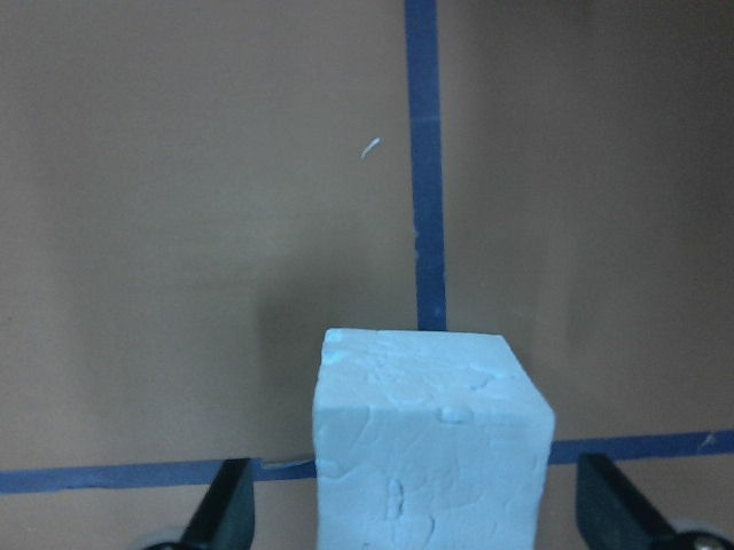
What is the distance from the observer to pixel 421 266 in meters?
0.191

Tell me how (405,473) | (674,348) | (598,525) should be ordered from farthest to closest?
(674,348), (405,473), (598,525)

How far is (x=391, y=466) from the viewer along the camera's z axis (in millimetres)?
153

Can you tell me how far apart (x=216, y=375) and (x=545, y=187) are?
0.138m

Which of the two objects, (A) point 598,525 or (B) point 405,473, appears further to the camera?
(B) point 405,473

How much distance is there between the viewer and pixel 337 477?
0.153 m

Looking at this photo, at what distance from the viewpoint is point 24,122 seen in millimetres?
178

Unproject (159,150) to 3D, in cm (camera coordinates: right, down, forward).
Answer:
(-7.4, -4.2, 18.2)

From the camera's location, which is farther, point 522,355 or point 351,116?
point 522,355

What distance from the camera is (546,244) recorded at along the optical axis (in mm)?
189

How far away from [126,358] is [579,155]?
179mm

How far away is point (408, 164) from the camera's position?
7.19 inches

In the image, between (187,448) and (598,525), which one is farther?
(187,448)

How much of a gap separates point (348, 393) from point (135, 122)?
115 millimetres

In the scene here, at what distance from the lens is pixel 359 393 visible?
0.512 ft

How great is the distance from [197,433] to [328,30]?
15.5cm

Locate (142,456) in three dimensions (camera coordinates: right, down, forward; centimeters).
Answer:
(-9.2, 7.2, 21.1)

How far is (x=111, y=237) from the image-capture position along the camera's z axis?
18.9 centimetres

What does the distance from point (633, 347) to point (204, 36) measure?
0.607ft

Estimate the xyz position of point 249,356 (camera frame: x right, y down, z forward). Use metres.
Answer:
(-0.048, 0.031, 0.201)

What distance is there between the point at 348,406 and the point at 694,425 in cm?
14.5

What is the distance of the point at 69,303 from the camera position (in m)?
0.196

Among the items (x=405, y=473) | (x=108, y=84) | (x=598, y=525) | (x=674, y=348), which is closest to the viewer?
(x=598, y=525)
